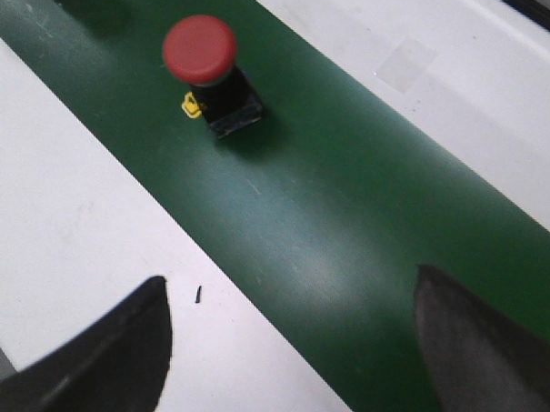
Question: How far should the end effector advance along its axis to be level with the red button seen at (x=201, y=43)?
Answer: 4.8 inches.

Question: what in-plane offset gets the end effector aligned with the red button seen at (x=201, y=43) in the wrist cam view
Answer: 1.7 inches to the left, 2.3 inches up.

